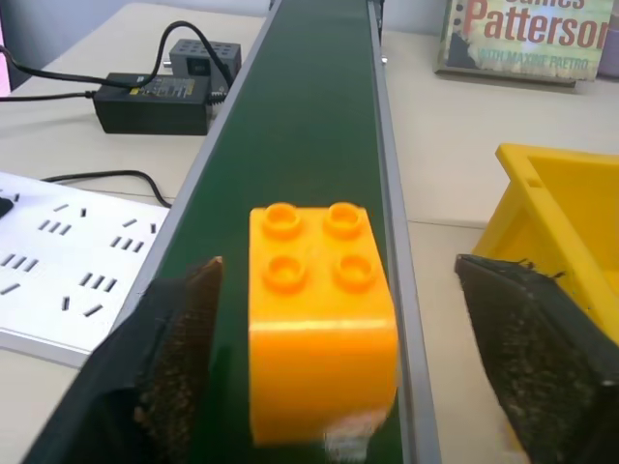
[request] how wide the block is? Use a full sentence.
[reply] The breadth of the block is about 0.030m.
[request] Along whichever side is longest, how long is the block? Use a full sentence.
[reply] Based on the photo, the length of the block is estimated at 0.058m.
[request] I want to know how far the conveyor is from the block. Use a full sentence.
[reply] Measured point to point, the conveyor and the block are 0.149m apart.
